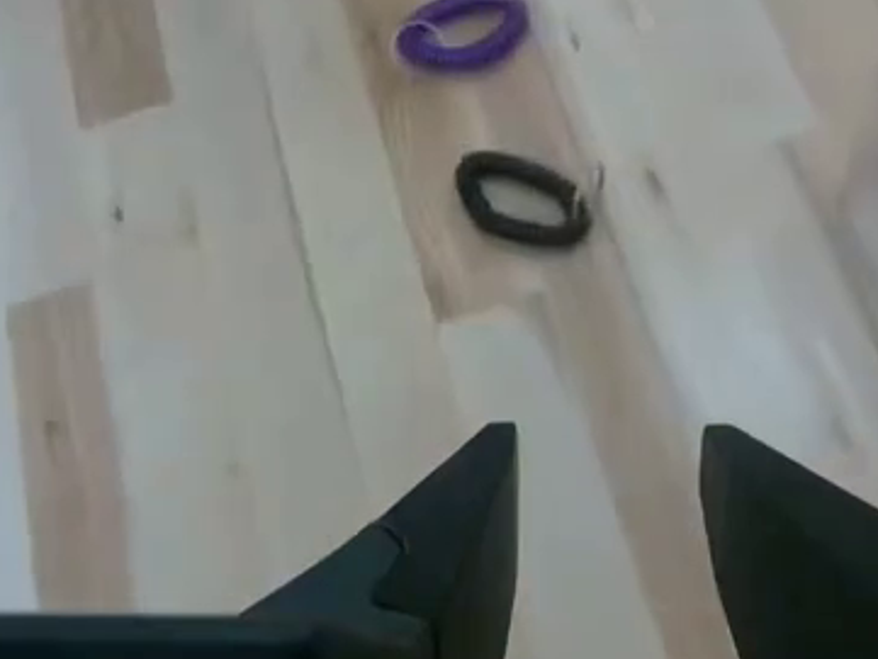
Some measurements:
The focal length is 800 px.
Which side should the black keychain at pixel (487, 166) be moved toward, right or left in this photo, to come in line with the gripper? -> Right
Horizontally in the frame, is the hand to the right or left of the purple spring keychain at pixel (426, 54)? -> Right
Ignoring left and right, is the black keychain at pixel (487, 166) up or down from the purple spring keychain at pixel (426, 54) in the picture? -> Down
